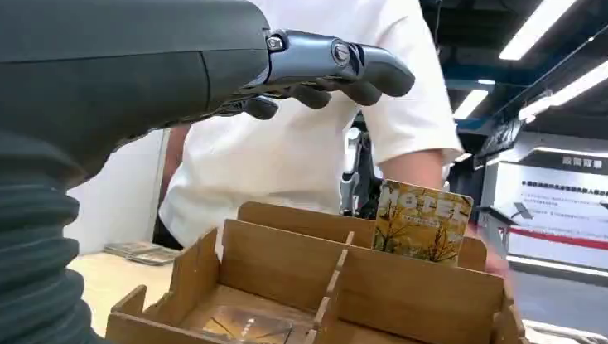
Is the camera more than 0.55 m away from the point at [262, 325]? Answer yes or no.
No.

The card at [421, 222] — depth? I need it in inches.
Approx. 8.6 in.

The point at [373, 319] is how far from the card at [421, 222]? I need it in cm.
Approx. 7.2 cm.

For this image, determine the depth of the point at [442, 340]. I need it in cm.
Approx. 21.6 cm.

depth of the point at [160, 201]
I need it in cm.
Approx. 73.8 cm.

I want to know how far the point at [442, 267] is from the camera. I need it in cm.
Approx. 21.7 cm.

